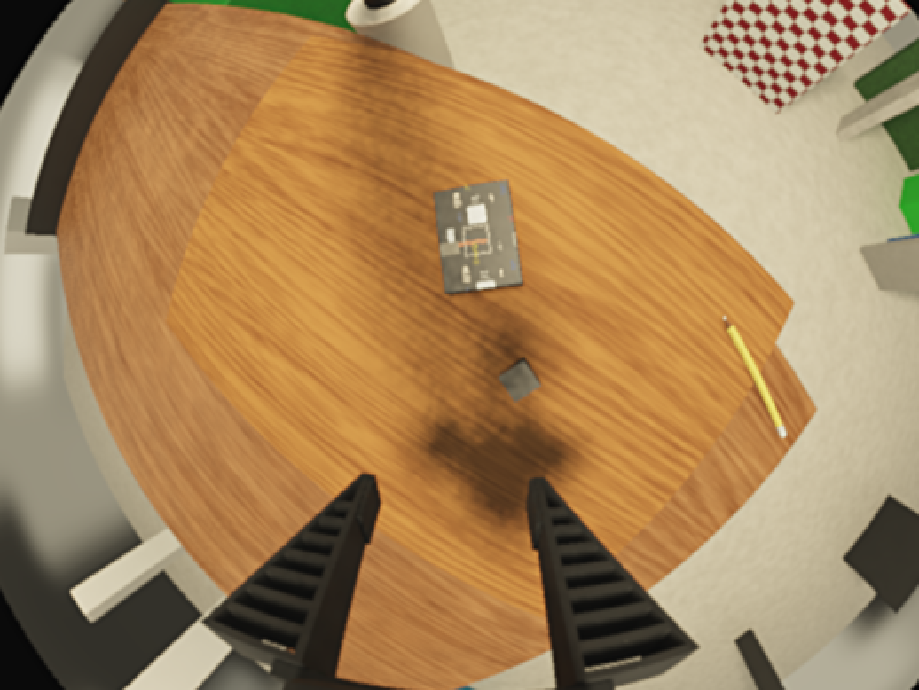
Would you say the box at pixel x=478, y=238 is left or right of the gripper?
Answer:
right
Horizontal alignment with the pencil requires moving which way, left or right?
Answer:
right
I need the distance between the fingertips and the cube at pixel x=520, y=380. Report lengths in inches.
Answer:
4.6
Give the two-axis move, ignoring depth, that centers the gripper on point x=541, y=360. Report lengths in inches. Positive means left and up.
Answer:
-2.3, 0.0
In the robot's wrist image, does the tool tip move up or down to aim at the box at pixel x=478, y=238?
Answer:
up
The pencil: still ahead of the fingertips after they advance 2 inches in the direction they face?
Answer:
yes
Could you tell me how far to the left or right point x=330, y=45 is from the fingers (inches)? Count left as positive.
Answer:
6.0
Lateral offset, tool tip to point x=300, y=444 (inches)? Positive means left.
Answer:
6.6
